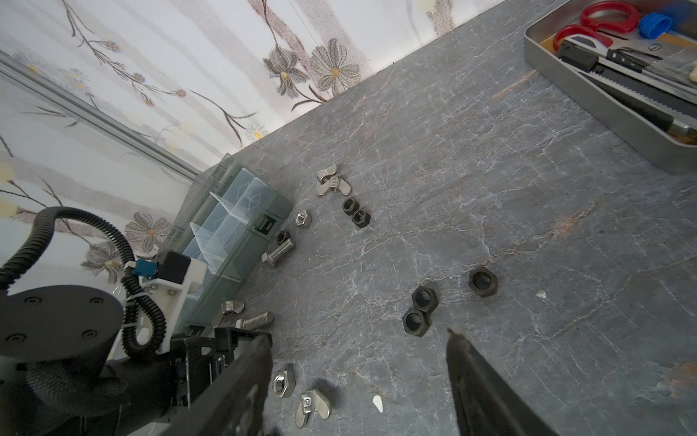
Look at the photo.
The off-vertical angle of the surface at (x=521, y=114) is 90°.
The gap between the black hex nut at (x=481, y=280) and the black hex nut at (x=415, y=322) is 1.8 in.
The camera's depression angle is 45°.
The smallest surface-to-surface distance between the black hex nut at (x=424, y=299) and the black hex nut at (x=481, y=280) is 1.2 in.
